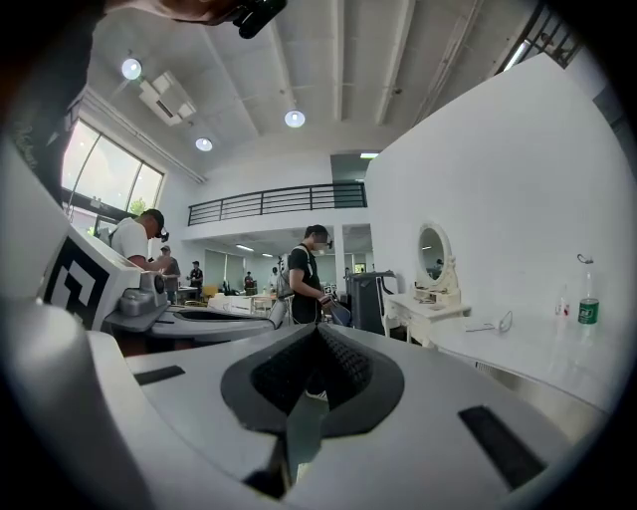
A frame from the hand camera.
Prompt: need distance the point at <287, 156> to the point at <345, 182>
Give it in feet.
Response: 5.9

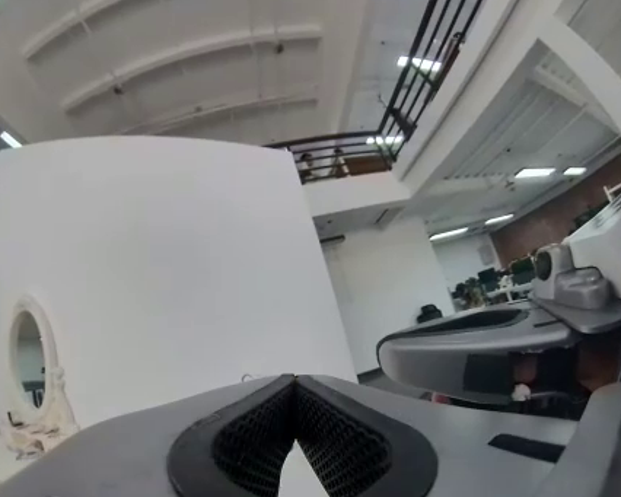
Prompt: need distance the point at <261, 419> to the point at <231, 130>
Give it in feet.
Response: 15.1

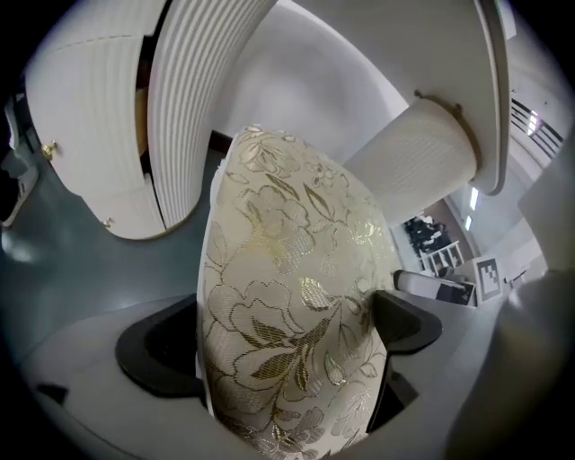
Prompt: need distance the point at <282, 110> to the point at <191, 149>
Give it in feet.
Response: 1.5

